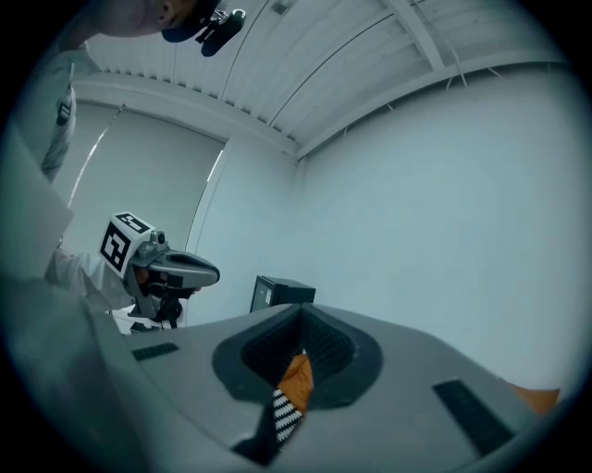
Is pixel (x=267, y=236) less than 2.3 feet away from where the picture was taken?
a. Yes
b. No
b
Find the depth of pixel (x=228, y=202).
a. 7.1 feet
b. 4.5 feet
b
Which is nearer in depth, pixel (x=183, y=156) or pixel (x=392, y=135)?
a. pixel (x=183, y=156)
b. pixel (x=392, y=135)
b
